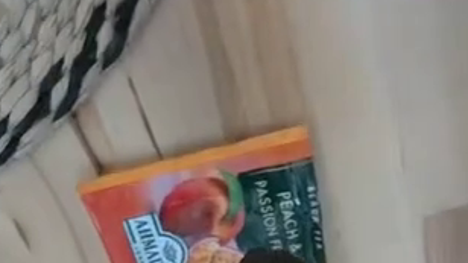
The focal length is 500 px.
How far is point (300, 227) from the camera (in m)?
0.162
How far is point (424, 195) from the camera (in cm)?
16.0
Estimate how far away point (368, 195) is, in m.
0.160
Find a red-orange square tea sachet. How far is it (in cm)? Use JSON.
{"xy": [222, 201], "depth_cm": 15.8}
